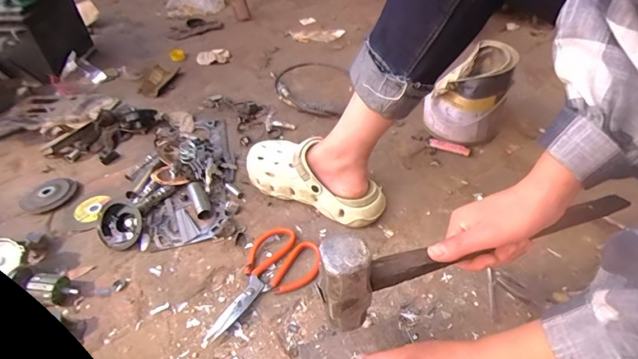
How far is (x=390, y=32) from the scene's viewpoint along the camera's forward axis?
482mm

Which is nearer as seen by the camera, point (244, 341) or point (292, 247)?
point (244, 341)

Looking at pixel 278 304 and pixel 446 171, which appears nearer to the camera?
pixel 278 304

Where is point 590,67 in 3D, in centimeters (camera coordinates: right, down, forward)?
(23.2, -9.6, 32.2)

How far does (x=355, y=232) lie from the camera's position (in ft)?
2.005

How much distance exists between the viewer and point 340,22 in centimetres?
124.5

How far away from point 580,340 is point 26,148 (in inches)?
36.47

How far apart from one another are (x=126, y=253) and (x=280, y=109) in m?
0.457

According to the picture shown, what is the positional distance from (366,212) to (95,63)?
857mm

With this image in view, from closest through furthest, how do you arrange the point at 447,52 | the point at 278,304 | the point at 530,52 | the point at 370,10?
1. the point at 447,52
2. the point at 278,304
3. the point at 530,52
4. the point at 370,10

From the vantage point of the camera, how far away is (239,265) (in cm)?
57.1

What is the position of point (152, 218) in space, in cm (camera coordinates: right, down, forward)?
(-28.0, 6.5, 63.0)

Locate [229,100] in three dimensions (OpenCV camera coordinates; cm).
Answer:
(-21.1, -18.5, 88.1)

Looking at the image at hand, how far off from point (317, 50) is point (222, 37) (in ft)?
0.981

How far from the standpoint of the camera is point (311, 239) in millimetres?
602

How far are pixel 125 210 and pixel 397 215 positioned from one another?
0.446 meters

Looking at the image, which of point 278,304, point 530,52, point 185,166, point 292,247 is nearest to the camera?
point 278,304

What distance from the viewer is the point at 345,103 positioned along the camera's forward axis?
862 mm

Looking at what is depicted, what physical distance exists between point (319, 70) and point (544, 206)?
2.477 feet

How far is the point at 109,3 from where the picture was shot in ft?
4.103

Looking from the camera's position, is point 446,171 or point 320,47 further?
point 320,47

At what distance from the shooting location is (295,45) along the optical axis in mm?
1131

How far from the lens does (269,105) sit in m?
0.880
